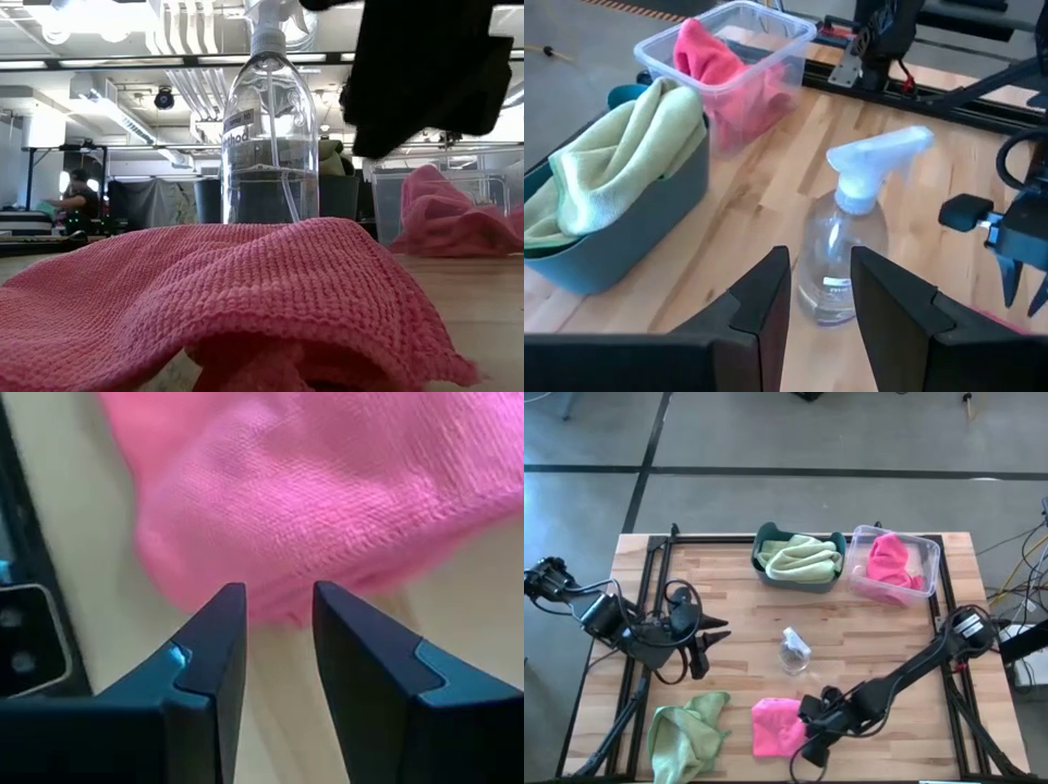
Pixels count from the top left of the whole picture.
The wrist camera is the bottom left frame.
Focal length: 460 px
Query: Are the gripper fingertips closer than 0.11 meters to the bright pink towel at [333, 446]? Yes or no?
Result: yes
